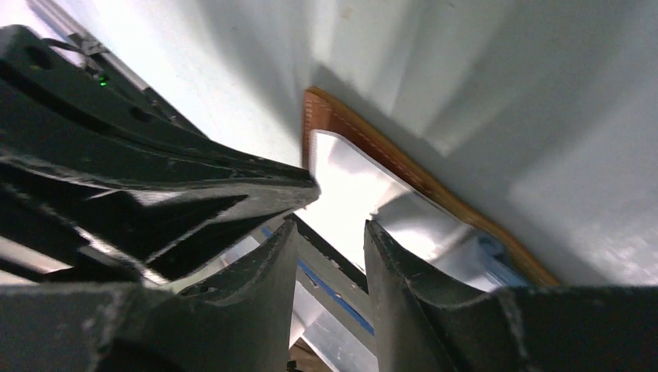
Question: Find the depth of the spot at pixel [373, 242]. Tell me briefly.
Answer: Maybe 113 millimeters.

Question: Could you work out the distance between the spot at pixel [534, 236] and the spot at pixel [154, 75]? Tell me briefly.
Answer: Close to 285 millimeters.

Question: In the actual world, the spot at pixel [373, 242] is how far from the spot at pixel [551, 278]? Tell me briefly.
Answer: 54 millimeters or so.

